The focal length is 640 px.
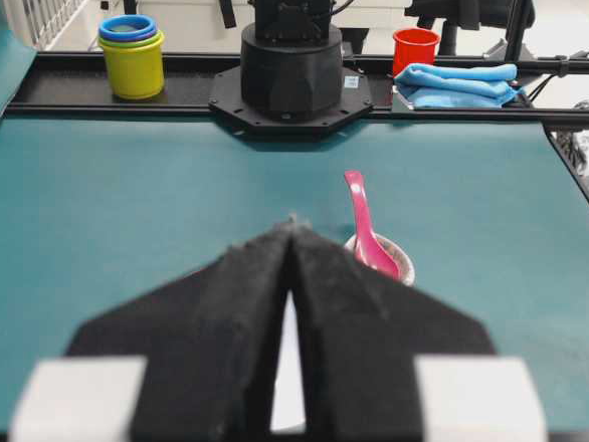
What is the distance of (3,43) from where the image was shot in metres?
0.809

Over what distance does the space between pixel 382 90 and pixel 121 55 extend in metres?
0.353

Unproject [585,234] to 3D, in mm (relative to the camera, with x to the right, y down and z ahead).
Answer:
(288, 13, 635)

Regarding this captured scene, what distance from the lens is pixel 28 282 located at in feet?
1.781

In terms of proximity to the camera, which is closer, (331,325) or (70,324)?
(331,325)

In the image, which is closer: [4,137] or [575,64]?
[4,137]

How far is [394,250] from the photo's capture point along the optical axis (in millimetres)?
566

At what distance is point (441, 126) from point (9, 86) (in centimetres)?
55.0

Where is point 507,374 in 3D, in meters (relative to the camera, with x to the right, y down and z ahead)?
(0.022, 0.016, 0.065)

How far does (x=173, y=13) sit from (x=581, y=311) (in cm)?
108.1

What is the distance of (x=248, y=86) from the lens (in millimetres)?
777

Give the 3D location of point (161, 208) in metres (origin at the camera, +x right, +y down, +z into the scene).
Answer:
(-0.134, -0.013, 0.640)

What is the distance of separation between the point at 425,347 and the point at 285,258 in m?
0.044

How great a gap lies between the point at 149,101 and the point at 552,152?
50.5 cm

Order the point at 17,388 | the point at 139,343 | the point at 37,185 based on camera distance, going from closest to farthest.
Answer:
the point at 139,343 < the point at 17,388 < the point at 37,185

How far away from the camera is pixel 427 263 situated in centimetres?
58.7

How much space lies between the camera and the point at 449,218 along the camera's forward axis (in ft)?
2.124

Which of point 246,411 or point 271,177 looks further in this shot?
point 271,177

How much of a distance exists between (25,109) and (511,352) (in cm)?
62.7

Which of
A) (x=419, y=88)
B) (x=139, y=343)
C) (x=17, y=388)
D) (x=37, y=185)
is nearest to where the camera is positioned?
(x=139, y=343)

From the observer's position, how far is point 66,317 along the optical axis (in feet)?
1.676

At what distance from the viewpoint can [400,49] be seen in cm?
90.4

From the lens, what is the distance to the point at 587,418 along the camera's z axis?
0.454m
